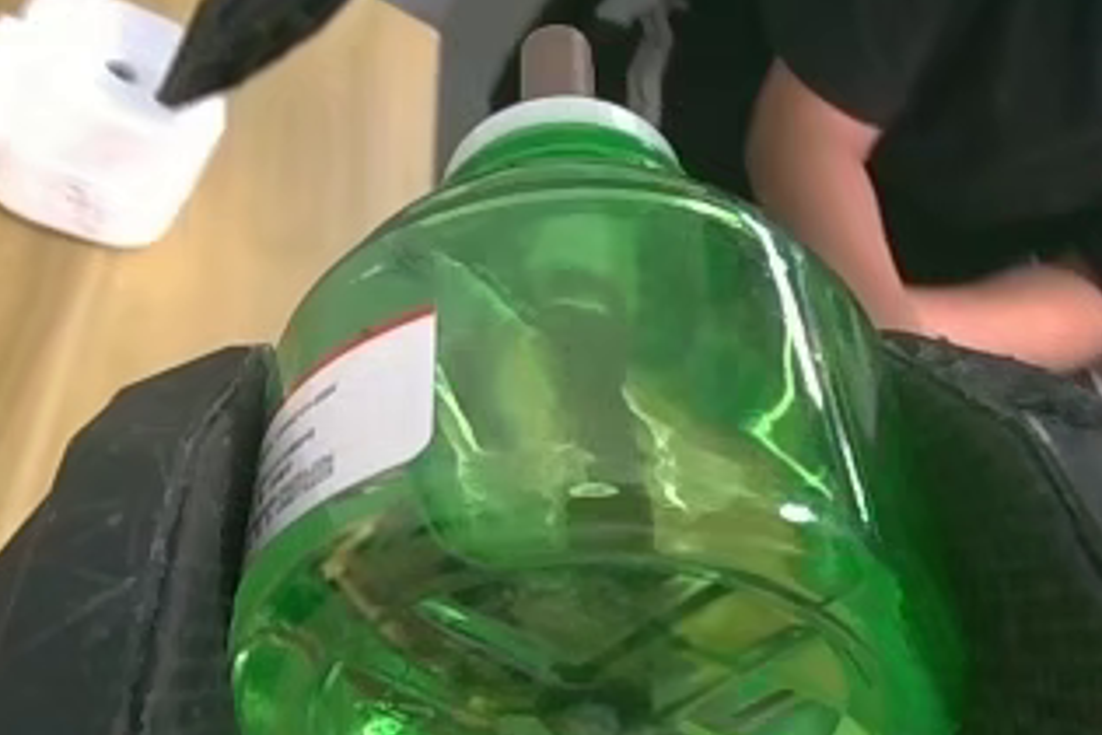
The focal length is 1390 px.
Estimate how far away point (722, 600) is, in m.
0.071
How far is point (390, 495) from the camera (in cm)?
7.1
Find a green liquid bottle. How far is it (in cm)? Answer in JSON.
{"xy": [592, 617], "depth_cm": 7.3}
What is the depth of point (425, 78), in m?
0.509
